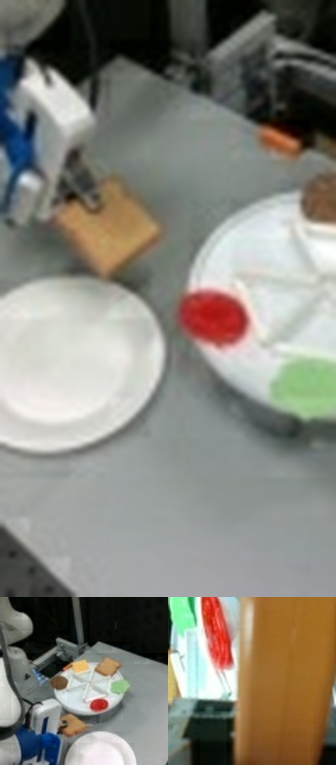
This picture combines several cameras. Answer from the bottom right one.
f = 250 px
**distance camera the point at (x=175, y=602)
Report lengths in mm. Leave out the unit.**
311

**distance camera the point at (x=178, y=614)
Report lengths in mm. Leave out the unit.**
312

**distance camera the point at (x=197, y=611)
Report lengths in mm. Leave out the unit.**
283

**distance camera the point at (x=205, y=685)
Report lengths in mm. Leave out the unit.**
273

**distance camera the point at (x=232, y=666)
Report lengths in mm. Leave out the unit.**
197

